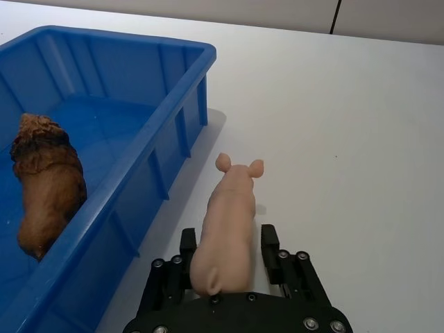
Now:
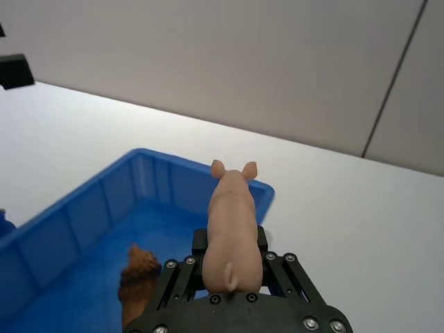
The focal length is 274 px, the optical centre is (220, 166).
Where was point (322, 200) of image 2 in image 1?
[285, 78]
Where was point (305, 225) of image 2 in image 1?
[265, 102]
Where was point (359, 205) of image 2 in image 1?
[326, 78]
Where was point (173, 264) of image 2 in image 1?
on the gripper
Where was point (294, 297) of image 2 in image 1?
on the gripper
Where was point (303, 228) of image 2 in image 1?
[263, 105]
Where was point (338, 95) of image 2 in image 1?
out of view
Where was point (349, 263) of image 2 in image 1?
[315, 131]
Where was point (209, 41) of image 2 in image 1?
out of view
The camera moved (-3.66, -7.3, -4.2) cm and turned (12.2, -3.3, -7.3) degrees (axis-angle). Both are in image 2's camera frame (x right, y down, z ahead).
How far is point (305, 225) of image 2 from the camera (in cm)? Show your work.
In image 1: (265, 102)
Lens distortion: small
With the camera's turn undone = (265, 102) rotated by (-12.2, 3.3, 7.3) degrees = (284, 168)
Parallax in y = 168 - 225 = -57 px
Pixels from centre = 168 - 166 = 2 px
Depth = (focal length * move down - pixels from centre * move ahead) / parallax = (274 * (-7.3) - 2 * (-4.2)) / (-57) = (-2000.2 - (-8.4)) / (-57) = -1991.8 / (-57) = 34.9 cm
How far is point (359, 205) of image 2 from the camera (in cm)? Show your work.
In image 1: (326, 78)
Lens distortion: small
With the camera's turn undone = (326, 78) rotated by (-12.2, 3.3, 7.3) degrees = (347, 152)
Parallax in y = 152 - 205 = -53 px
Pixels from centre = 152 - 166 = -14 px
Depth = (focal length * move down - pixels from centre * move ahead) / parallax = (274 * (-7.3) - (-14) * (-4.2)) / (-53) = (-2000.2 - 58.8) / (-53) = -2059 / (-53) = 38.8 cm
